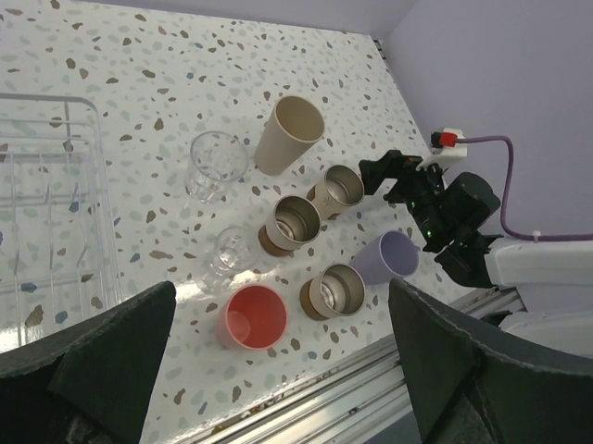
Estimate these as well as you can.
(1) If the coral-red cup were reflected across the gripper in the camera view, which side of the gripper would it end up on, right or left?
Solution: Right
(2) Suppose the coral-red cup is slid to the left in the camera's view while the gripper stays still. Relative to the gripper, is the coral-red cup moving toward it or away from it?
Solution: Away from it
